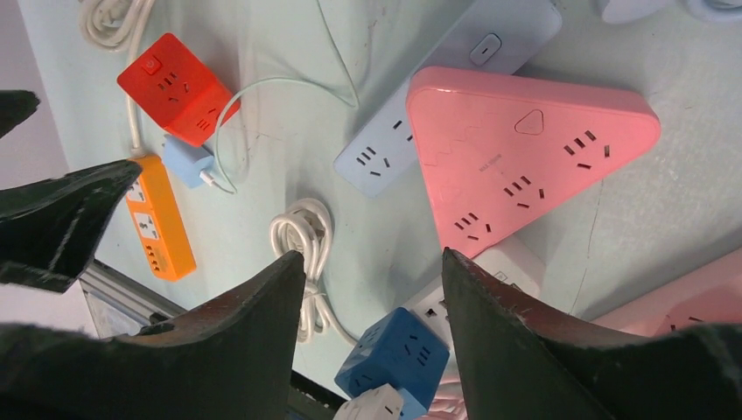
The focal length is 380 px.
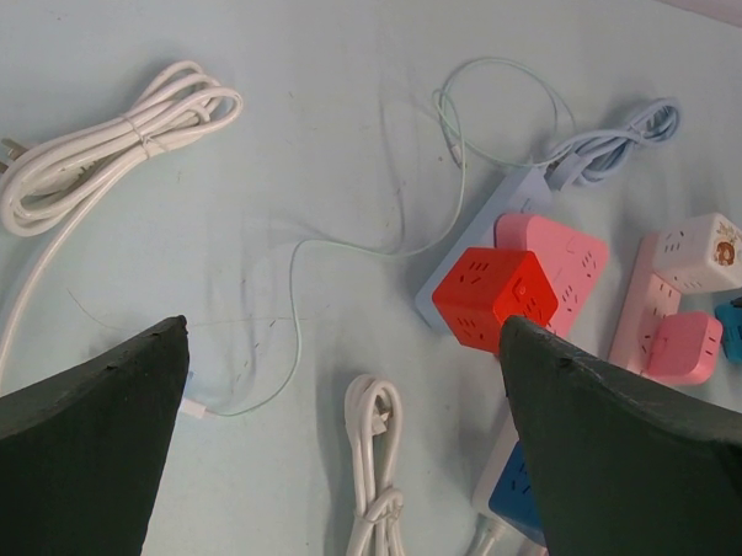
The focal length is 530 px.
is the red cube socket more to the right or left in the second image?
right
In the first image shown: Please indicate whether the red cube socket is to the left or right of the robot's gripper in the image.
left
